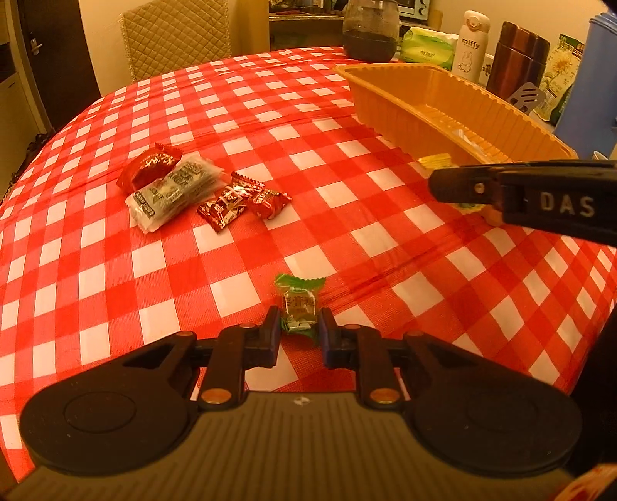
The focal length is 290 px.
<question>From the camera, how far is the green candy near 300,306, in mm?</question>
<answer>I'd estimate 149 mm.</answer>
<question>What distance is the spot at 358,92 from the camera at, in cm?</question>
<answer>I'd estimate 28.5 cm.</answer>
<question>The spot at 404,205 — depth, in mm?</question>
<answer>Close to 236 mm.</answer>
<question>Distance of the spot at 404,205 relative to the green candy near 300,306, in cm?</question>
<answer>About 14.1 cm, straight-line.</answer>
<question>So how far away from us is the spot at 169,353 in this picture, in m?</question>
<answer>0.078 m or so.</answer>
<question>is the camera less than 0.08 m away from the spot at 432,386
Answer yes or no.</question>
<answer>Yes.</answer>
